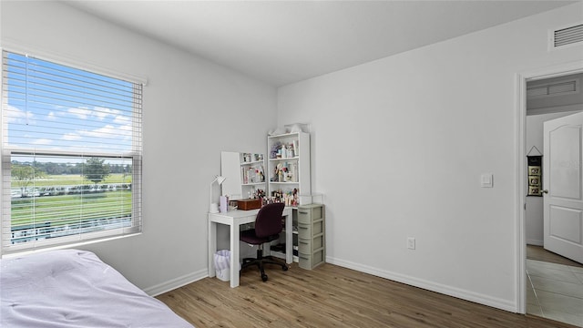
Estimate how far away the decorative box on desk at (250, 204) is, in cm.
339.6
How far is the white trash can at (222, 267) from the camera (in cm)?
306.2
